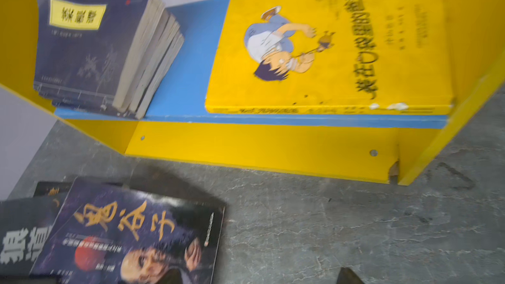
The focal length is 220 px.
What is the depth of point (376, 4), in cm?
20.6
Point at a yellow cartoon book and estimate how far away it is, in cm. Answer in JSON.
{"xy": [341, 47], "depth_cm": 20.1}
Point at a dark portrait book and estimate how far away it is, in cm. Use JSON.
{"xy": [125, 235], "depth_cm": 29.9}
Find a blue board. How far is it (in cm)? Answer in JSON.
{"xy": [179, 100], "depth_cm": 25.9}
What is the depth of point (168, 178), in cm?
39.9
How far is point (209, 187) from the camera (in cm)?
36.6
